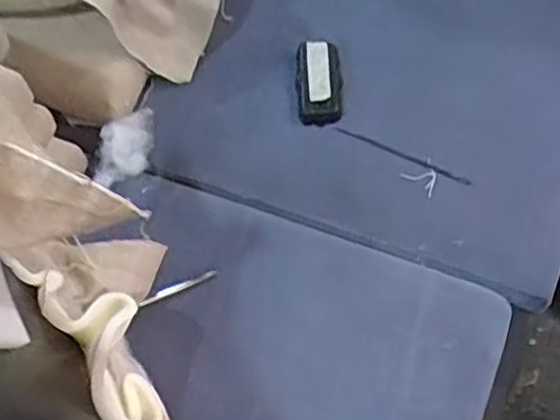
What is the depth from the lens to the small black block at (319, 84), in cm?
84.5
